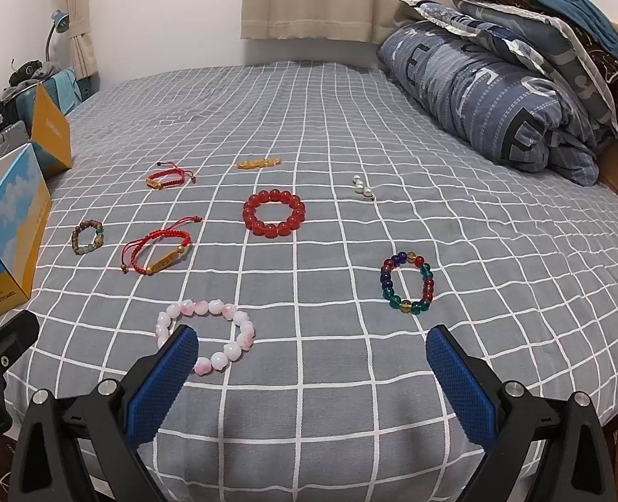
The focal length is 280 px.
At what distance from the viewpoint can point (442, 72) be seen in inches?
22.16

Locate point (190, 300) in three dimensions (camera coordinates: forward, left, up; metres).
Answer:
(0.206, 0.094, -0.039)

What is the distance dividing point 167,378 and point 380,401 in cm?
13.6

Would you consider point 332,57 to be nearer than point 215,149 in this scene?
No

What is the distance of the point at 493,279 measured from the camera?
0.784ft

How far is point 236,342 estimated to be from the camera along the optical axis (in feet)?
0.601

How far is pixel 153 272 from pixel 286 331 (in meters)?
0.141

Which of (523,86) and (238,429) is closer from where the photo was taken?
(238,429)

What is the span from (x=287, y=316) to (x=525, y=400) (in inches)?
6.94

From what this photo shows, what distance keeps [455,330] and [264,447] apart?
168 millimetres

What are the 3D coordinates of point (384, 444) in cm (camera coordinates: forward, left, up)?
(13.8, -4.6, -11.9)

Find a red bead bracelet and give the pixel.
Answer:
(273,211)

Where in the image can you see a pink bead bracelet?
(206,335)

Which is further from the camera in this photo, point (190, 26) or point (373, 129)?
point (190, 26)

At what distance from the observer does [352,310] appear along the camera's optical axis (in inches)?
8.62

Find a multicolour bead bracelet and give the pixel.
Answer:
(407,281)

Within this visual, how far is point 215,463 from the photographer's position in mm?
127

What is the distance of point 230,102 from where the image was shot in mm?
742

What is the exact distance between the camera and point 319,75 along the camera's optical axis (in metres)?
0.927

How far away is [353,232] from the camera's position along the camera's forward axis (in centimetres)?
29.2
